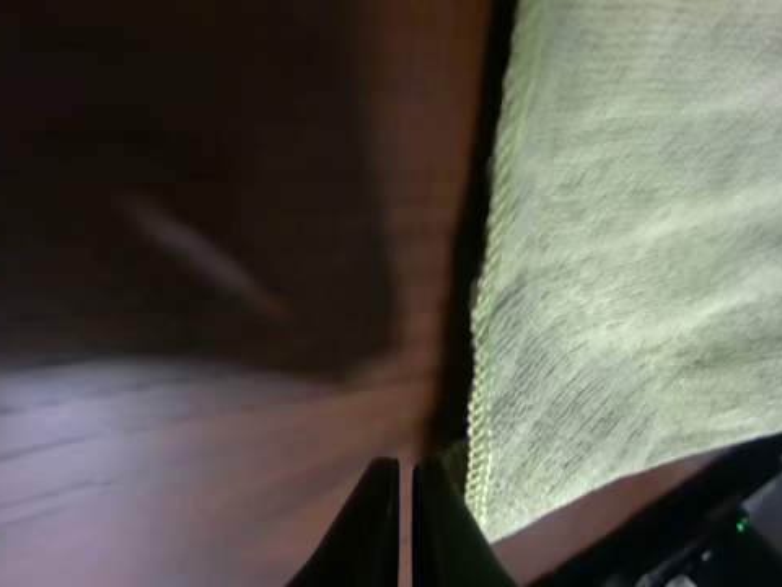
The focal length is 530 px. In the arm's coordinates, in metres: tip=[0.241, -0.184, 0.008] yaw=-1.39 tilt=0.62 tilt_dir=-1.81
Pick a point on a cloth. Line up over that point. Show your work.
Cloth: pixel (696, 310)
Going straight down, the gripper lands at: (344, 407)
Offset right in the picture ~ 0.111 m
Offset up in the picture ~ -0.016 m (measured parallel to the ground, though from here the point appears above the landing spot)
Picture right, in the arm's axes = (cos(yaw), sin(yaw)) = (cos(-1.39), sin(-1.39)) = (0.180, -0.984)
Picture up, in the arm's axes = (-sin(yaw), cos(yaw)) = (0.984, 0.180)
Move = offset right * picture right + offset up * picture up = 0.111 * (0.180, -0.984) + (-0.016) * (0.984, 0.180) = (0.004, -0.112) m
New position = tip + move = (0.241, -0.184) + (0.004, -0.112) = (0.245, -0.296) m
Distance to move = sqrt(0.004**2 + (-0.112)**2) = 0.112 m
Lined up before moving (within 0.02 m)? 0.112 >= 0.02, so no
